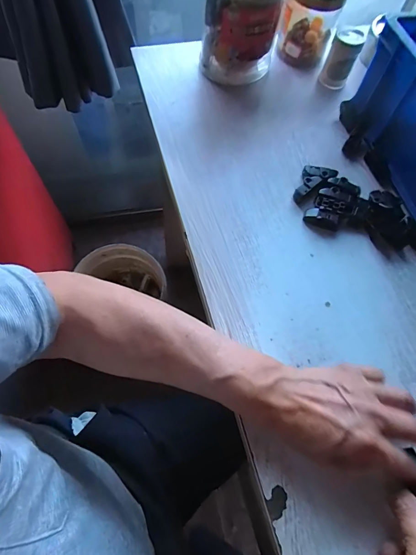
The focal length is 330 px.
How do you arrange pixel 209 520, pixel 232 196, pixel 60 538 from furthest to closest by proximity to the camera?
1. pixel 209 520
2. pixel 232 196
3. pixel 60 538

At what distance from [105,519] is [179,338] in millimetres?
186

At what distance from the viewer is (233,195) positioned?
17.74 inches

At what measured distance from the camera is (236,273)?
1.301ft

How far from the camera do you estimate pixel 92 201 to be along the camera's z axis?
140.8cm

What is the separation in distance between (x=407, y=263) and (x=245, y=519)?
91.1 centimetres

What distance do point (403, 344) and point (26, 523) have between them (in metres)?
0.393

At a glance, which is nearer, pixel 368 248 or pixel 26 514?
pixel 26 514

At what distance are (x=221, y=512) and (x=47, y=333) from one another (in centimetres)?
95.2

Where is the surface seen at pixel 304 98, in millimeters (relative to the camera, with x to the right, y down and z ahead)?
(158, -293, 542)

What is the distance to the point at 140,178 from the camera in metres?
1.383

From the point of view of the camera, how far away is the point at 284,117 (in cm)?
51.4

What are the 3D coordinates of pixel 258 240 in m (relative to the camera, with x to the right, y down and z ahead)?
(0.065, -0.047, 0.422)

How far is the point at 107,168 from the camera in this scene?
131.0 centimetres

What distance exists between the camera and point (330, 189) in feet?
1.438

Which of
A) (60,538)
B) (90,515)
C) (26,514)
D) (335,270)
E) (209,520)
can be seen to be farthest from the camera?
(209,520)

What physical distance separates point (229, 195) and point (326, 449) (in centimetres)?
31.6

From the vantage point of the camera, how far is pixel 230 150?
1.597 ft

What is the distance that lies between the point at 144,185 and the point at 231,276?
3.694 ft

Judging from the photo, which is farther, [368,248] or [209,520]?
[209,520]

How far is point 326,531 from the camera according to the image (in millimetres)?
303

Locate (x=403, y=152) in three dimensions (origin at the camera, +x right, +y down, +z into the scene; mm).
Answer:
(269, -171, 456)
